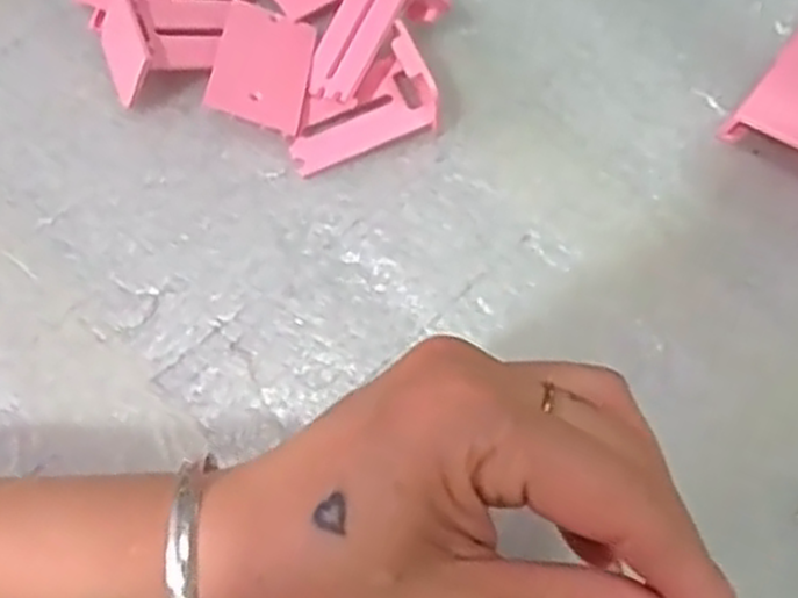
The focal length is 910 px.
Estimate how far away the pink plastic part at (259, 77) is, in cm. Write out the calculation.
Endpoints: (278, 14), (246, 120)
Physical size ≈ 4.4 cm
Apparent size = √((278 − 246)² + (120 − 14)²) = 111 px
Distance = focal length × physical size ÷ apparent size = 910 × 4.4 ÷ 111 = 36.1 cm
